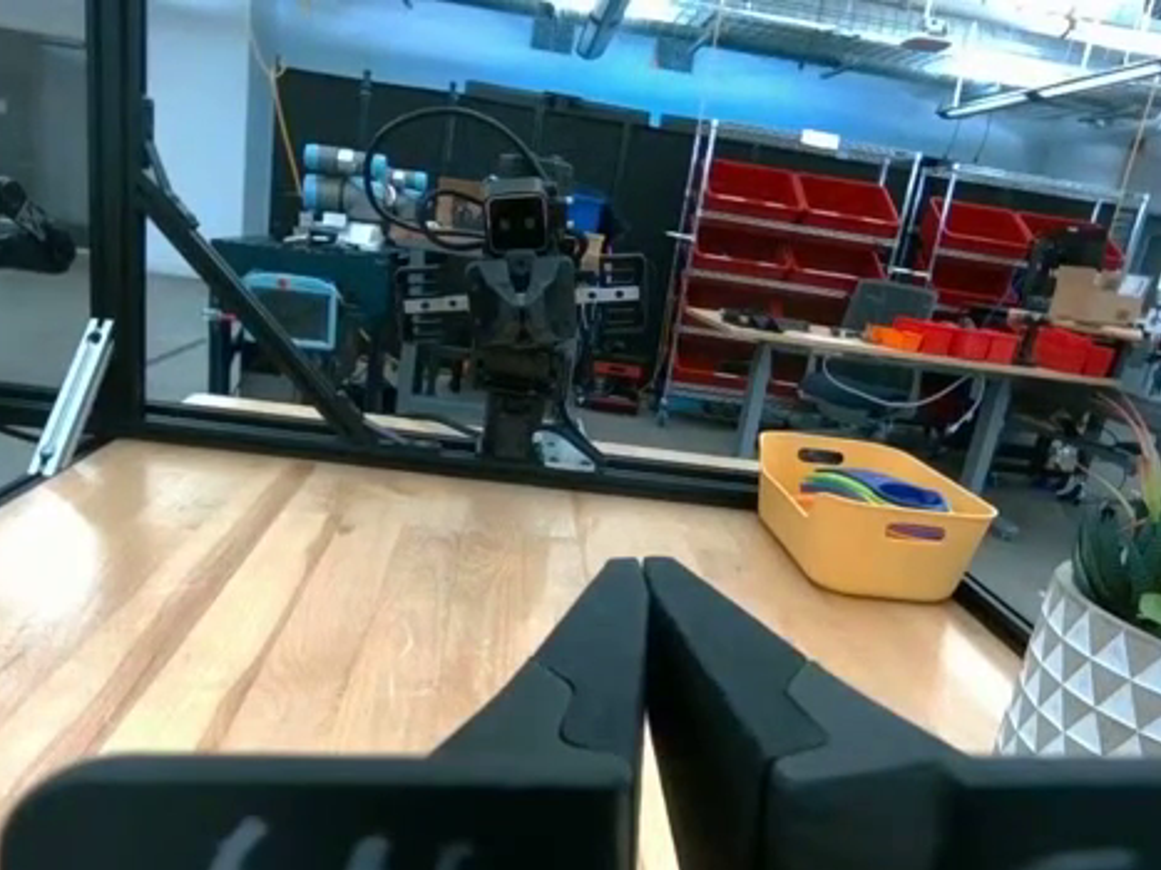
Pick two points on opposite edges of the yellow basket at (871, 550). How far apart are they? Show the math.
Physical size ≈ 18.2 cm
Edge pixels: (759, 504), (983, 536)
Size in the image = √((983 - 759)² + (536 - 504)²) = 226 px
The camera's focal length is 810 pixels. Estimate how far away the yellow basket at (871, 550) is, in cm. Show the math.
Distance = focal length × physical size / size in the image = 810 × 18.2 / 226 = 65.2 cm
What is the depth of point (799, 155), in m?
4.28
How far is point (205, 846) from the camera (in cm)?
3.6
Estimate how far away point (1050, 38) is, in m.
4.62
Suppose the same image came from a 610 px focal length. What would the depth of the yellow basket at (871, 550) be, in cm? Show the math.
Distance = focal length × physical size / size in the image = 610 × 18.2 / 226 = 49.1 cm
